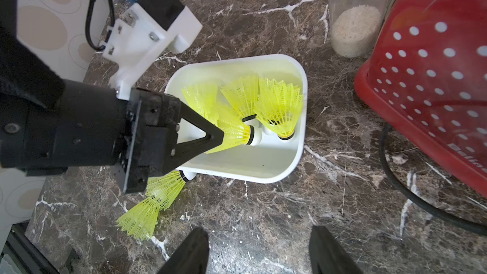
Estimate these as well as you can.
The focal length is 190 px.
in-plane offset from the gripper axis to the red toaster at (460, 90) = 0.135 metres right; 0.050 metres up
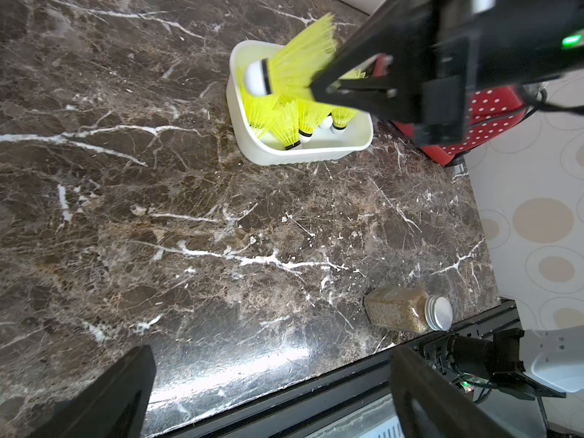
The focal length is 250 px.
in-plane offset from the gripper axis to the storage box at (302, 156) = 0.046 metres right; 0.003 metres up
